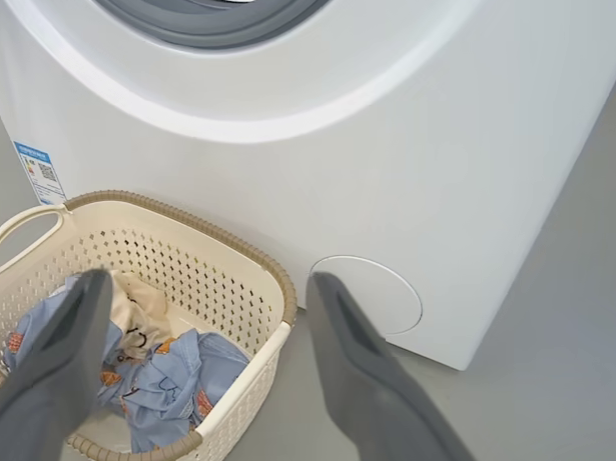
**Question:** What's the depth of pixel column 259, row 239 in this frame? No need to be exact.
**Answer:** 50 centimetres

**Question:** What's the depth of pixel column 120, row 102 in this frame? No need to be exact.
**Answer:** 45 centimetres

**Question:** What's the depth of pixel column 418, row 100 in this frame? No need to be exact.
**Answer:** 34 centimetres

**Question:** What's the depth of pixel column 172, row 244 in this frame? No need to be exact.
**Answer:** 51 centimetres

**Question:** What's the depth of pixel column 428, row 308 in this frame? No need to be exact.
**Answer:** 46 centimetres

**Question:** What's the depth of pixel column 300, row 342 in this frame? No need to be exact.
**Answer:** 54 centimetres

